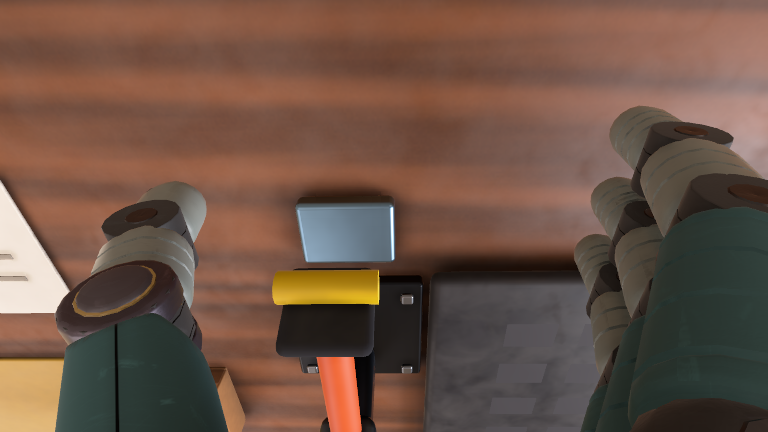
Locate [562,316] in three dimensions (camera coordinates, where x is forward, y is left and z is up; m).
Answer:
(0.334, -0.160, -0.090)

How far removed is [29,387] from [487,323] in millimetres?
537

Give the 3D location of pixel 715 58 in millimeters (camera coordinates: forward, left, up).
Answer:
(246, -220, 104)

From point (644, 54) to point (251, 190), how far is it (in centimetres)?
30.0

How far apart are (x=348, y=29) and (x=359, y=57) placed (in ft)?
0.06

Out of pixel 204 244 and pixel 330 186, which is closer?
pixel 330 186

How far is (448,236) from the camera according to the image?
325 mm

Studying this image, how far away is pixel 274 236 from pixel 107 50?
6.94 inches

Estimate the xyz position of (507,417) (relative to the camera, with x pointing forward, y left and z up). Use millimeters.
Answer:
(418, -139, -226)

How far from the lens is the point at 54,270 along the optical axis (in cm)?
34.9

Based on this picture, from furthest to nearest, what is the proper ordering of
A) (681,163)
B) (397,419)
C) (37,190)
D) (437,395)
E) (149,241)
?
(397,419) → (437,395) → (37,190) → (149,241) → (681,163)

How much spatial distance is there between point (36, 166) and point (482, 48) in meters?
0.35

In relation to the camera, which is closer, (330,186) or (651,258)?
(651,258)

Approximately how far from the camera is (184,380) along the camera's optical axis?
98 millimetres

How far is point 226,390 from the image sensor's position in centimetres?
42.0

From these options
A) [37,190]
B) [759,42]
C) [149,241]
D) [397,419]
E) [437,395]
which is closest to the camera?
[149,241]

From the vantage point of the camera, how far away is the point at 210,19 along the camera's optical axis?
0.789ft

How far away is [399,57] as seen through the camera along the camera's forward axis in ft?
0.82

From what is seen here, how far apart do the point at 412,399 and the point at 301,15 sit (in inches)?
16.52

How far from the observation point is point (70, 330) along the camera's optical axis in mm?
109

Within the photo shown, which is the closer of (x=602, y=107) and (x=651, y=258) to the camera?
(x=651, y=258)

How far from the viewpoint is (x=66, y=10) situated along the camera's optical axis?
9.44 inches

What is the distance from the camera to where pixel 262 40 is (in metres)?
0.25
